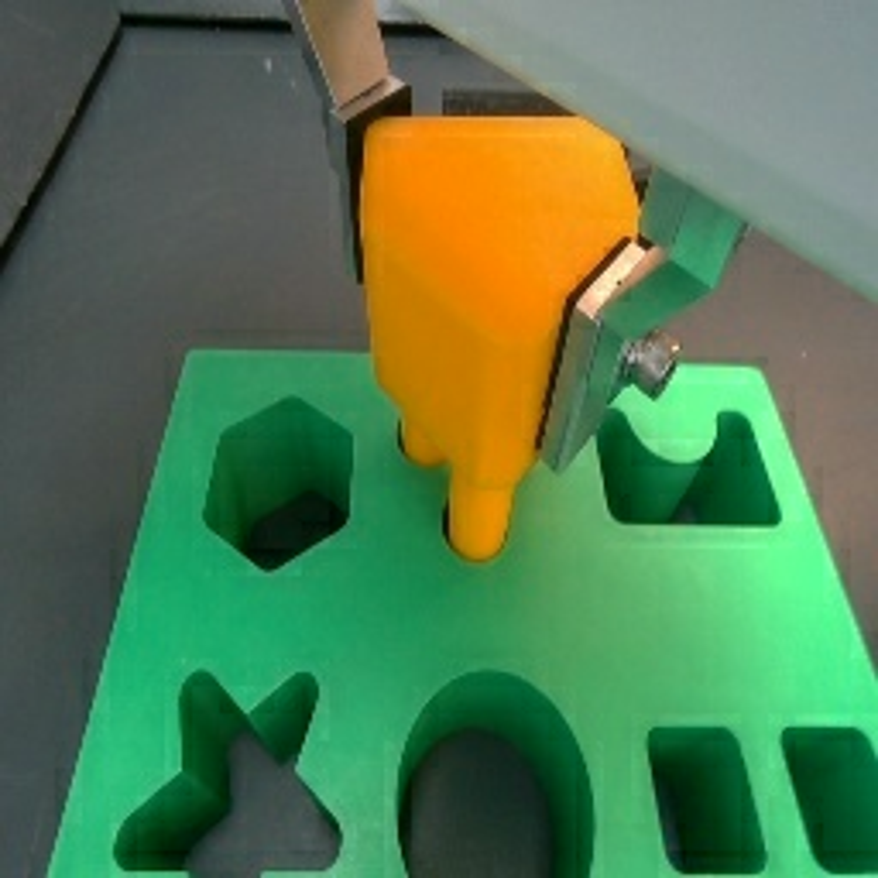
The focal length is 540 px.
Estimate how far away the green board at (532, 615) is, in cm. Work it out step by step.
Actual size ≈ 22.5 cm
Endpoints: (118, 615), (848, 615)
Size in pixels = 848 - 118 = 730 px
Distance from the camera = focal length × actual size / size in pixels = 540 × 22.5 / 730 = 16.6 cm
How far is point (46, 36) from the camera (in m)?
0.40
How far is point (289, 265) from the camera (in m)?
0.30
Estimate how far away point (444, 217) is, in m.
0.12
